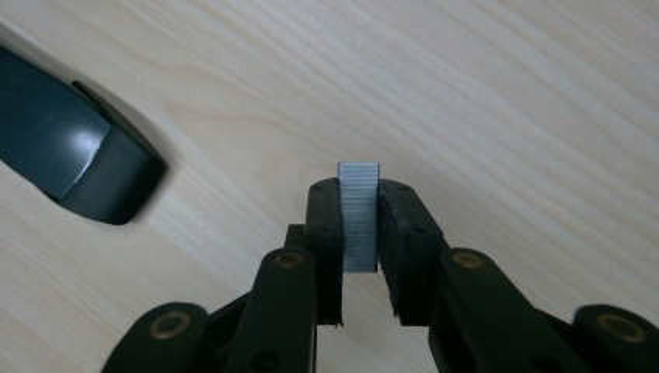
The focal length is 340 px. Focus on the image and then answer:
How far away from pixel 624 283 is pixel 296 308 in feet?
0.58

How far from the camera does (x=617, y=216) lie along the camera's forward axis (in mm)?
158

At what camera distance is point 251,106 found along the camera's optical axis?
168 mm

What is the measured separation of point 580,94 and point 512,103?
0.106 ft

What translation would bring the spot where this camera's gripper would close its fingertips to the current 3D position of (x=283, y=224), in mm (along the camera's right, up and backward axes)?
(-31, -12, -54)

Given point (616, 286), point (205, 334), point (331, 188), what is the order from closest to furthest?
1. point (205, 334)
2. point (331, 188)
3. point (616, 286)

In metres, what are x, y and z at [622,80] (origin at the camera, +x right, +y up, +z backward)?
(0.139, 0.050, -0.158)

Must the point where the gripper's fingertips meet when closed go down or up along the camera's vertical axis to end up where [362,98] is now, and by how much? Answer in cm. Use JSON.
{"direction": "up", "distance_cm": 4.9}

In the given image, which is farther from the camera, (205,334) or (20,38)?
(20,38)

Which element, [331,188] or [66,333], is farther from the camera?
[66,333]

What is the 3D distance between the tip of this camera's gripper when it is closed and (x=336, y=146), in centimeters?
5.9

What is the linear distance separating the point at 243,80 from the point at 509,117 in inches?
5.15

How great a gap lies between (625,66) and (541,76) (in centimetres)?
3.8

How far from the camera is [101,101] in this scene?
0.16 meters

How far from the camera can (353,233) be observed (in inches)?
4.16

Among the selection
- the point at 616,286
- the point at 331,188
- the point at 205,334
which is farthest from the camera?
the point at 616,286

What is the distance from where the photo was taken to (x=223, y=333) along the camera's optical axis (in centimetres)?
6.3

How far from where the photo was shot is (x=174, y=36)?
0.17 meters

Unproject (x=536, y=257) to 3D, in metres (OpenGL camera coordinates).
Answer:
(0.099, -0.034, -0.160)

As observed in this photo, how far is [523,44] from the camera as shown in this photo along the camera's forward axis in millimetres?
161

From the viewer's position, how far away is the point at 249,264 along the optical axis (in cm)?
16.7

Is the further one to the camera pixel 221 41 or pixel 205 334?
pixel 221 41

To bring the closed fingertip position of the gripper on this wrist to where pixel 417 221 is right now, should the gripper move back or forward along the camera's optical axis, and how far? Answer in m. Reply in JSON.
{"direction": "back", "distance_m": 0.034}

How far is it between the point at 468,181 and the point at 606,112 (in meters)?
0.07

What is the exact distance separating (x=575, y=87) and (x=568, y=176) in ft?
0.14

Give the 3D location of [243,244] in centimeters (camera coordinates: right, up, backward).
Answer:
(-4.2, -2.9, -16.7)

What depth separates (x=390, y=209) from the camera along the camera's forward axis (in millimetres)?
86
